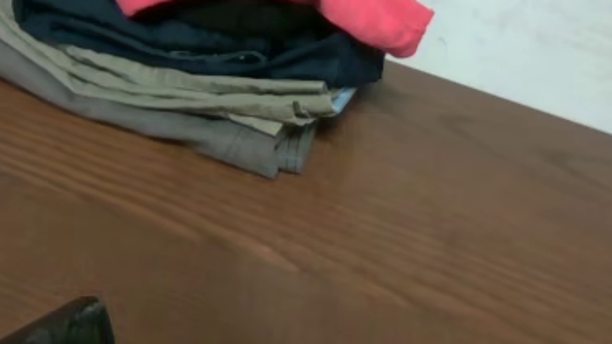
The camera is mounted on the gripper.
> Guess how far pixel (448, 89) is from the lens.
575 mm
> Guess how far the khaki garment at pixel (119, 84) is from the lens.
394 mm
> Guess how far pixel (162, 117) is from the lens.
393 mm
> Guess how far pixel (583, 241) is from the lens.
410 mm
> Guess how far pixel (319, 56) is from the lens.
396 mm
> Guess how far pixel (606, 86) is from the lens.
554 mm
